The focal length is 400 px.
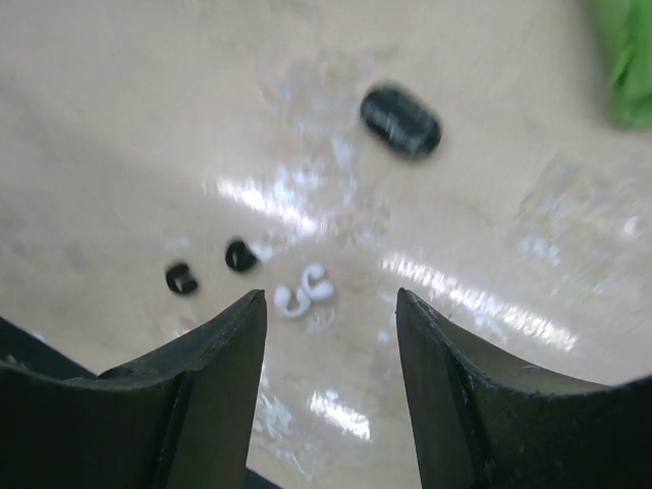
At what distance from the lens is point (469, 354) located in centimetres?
8.6

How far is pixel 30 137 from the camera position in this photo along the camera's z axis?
0.361 metres

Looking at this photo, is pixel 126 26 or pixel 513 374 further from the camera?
pixel 126 26

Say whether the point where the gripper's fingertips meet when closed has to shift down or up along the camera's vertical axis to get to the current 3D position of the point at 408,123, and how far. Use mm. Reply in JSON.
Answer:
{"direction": "up", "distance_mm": 108}

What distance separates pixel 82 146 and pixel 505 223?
35.9cm

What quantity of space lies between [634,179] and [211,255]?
0.314 m

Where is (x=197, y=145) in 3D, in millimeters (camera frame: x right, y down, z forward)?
(-115, -88, 334)

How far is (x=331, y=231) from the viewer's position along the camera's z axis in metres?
0.303

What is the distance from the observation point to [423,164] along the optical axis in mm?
303

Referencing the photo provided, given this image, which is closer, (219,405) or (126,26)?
(219,405)

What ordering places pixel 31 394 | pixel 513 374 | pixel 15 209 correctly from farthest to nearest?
pixel 15 209
pixel 513 374
pixel 31 394

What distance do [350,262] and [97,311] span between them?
207 mm

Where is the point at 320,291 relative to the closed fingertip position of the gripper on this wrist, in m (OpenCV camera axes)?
(-0.008, 0.011, 0.132)

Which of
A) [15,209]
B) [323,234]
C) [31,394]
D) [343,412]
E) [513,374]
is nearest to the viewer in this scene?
[31,394]

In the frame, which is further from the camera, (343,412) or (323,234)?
(323,234)

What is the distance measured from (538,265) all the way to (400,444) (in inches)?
6.10

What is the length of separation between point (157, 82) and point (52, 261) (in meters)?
0.179

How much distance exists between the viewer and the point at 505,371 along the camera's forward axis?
0.074m

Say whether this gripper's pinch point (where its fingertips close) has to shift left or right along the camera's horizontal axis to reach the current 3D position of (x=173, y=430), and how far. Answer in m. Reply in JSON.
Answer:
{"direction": "left", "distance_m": 0.024}

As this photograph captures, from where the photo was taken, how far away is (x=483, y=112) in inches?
11.97

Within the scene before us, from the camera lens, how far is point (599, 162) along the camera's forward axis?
0.284 metres

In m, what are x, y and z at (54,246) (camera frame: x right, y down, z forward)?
(-0.236, -0.004, 0.335)

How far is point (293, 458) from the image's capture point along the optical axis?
0.276 m

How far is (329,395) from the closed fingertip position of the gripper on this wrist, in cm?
15.6

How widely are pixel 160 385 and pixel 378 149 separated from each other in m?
0.275

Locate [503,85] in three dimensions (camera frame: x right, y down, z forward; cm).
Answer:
(13.1, -12.7, 30.6)

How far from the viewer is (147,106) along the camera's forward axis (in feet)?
1.145
